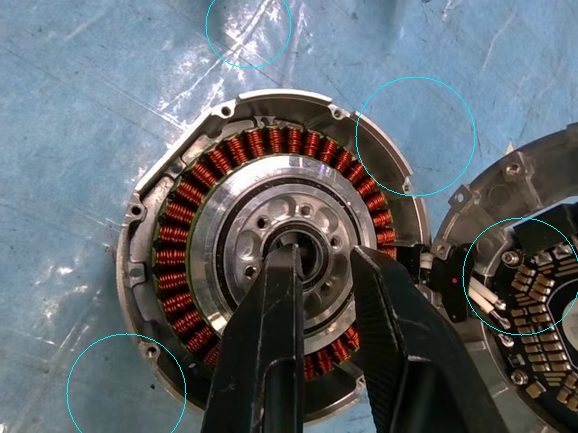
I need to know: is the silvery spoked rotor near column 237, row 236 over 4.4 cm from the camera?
yes

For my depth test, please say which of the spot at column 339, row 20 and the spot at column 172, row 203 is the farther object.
the spot at column 339, row 20

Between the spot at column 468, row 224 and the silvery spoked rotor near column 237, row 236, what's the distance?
approx. 6.7 cm

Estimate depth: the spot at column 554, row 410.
approx. 8.4 cm

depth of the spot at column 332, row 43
approx. 15.0 cm

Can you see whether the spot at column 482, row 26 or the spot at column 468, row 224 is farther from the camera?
the spot at column 482, row 26

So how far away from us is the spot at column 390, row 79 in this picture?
approx. 16.4 cm

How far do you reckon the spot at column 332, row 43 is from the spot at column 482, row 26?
approx. 10.4 cm

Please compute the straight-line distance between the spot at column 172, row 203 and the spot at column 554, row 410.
approx. 10.9 cm

